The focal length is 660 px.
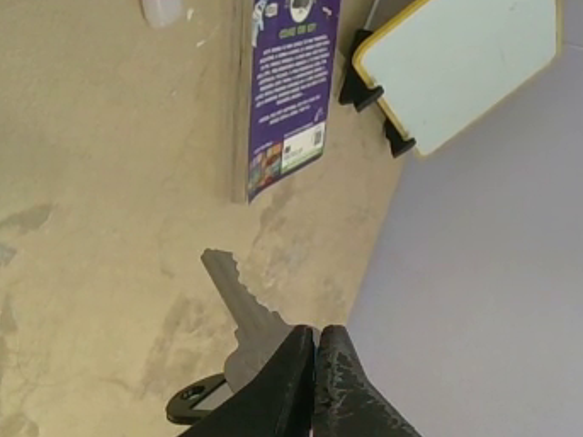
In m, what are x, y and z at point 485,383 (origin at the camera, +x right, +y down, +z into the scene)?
(0.238, 0.202, 0.788)

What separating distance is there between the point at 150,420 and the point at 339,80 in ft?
1.07

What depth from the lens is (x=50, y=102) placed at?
336mm

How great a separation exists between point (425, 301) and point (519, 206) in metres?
0.17

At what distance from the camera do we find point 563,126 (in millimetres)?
805

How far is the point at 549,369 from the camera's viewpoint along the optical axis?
30.00 inches

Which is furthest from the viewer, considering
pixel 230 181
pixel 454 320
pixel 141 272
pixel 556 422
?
pixel 454 320

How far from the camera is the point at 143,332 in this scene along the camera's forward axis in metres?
0.46

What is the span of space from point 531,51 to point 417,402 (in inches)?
17.43

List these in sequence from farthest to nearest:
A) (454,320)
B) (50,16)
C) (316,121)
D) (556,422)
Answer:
1. (454,320)
2. (556,422)
3. (316,121)
4. (50,16)

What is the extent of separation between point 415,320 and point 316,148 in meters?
0.36

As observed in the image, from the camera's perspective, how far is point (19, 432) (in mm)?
391

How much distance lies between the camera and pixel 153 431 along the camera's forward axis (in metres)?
0.52

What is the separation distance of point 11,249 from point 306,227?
0.33 meters

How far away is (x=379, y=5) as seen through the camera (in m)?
0.62

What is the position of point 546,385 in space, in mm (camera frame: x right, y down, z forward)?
(305, 199, 761)

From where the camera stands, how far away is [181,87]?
0.42 meters

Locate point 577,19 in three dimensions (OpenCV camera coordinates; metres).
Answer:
(0.334, -0.233, 0.746)

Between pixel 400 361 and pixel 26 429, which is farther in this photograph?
pixel 400 361

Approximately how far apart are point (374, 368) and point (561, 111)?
1.328 feet

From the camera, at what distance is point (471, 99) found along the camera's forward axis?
738mm

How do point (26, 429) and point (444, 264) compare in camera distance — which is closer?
point (26, 429)
